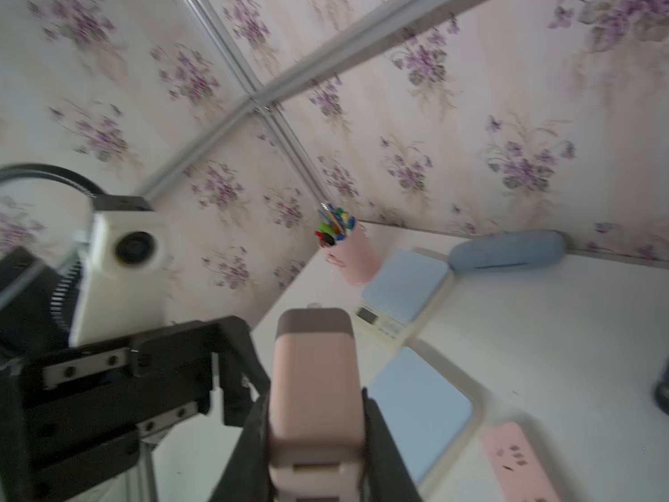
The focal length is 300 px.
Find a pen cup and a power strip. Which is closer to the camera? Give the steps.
Pen cup: at (352, 255), depth ≈ 61.3 cm
Power strip: at (532, 497), depth ≈ 29.2 cm
Depths: 29.2 < 61.3
Answer: power strip
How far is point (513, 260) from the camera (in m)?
0.458
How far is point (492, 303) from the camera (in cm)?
45.0
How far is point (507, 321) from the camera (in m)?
0.421
